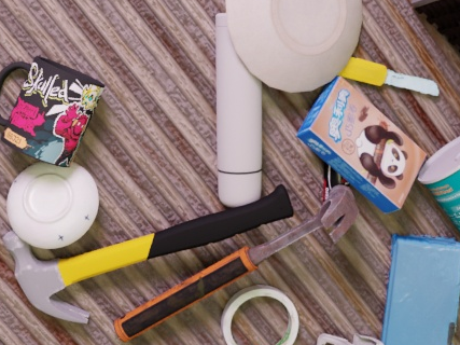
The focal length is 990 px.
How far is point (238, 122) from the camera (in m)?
1.115
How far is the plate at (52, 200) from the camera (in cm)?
109.9
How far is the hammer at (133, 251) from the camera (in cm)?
112.6
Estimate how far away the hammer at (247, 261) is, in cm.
112.4
